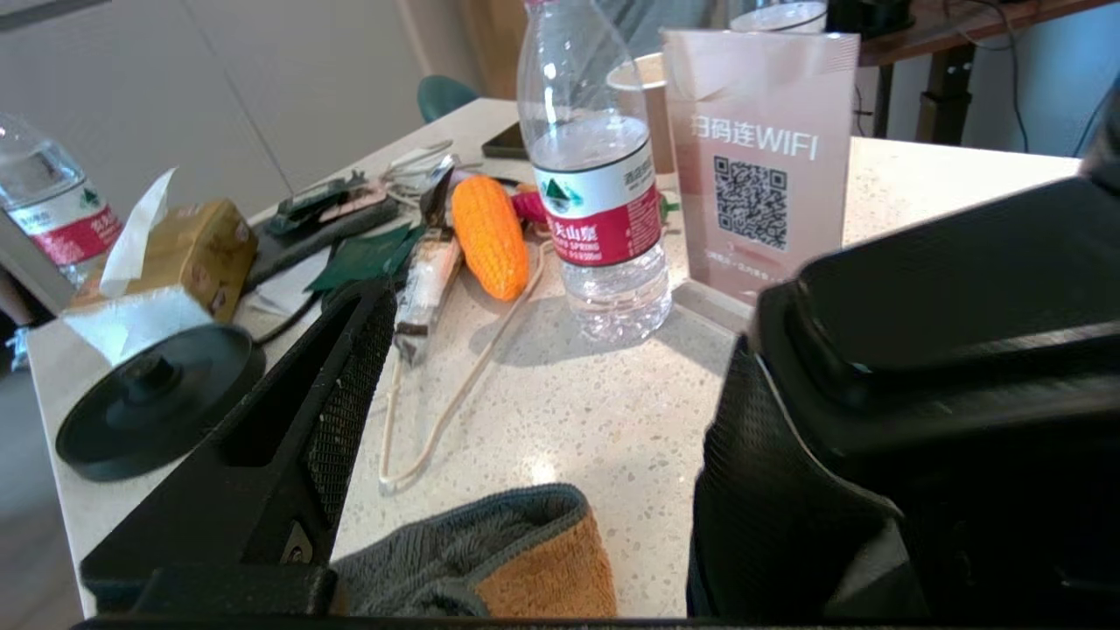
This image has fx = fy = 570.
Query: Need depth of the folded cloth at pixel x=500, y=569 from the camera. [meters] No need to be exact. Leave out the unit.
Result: 0.21
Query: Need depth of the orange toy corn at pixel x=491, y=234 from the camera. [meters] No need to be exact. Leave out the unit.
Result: 0.41
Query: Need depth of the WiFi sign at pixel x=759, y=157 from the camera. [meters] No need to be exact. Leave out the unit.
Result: 0.27
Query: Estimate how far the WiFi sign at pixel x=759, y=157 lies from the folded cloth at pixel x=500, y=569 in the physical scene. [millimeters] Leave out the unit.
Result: 214
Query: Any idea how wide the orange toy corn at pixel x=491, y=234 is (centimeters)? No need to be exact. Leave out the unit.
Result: 5
